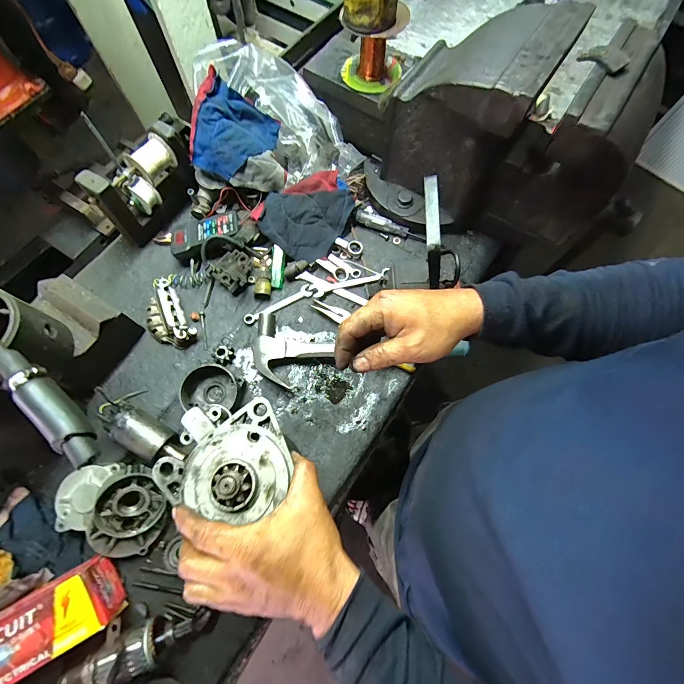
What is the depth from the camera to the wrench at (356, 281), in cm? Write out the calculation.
Opposite edges: (316, 292), (386, 274)
Real size across the view ≈ 12.7 cm
Size in the image = √((386 - 316)² + (292 - 274)²) = 72 px
Focal length ≈ 340 px
Depth = focal length × real size / size in the image = 340 × 12.7 / 72 = 60.0 cm
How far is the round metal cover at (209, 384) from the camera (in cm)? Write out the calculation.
Opposite edges: (180, 388), (241, 388)
Real size across the view ≈ 9.3 cm
Size in the image = 241 - 180 = 61 px
Depth = focal length × real size / size in the image = 340 × 9.3 / 61 = 51.8 cm
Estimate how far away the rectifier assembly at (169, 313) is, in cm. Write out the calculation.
Opposite edges: (153, 281), (187, 347)
Real size across the view ≈ 12.1 cm
Size in the image = √((187 - 153)² + (347 - 281)²) = 74 px
Depth = focal length × real size / size in the image = 340 × 12.1 / 74 = 55.6 cm
